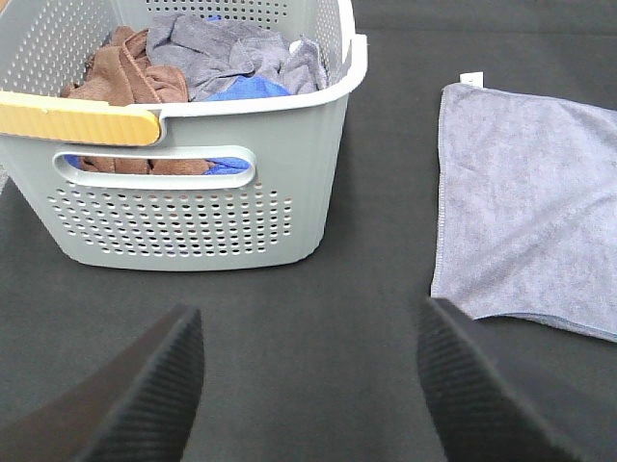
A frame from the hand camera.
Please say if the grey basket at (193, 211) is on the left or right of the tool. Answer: left
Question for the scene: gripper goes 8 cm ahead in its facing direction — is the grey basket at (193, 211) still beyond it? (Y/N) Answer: Y
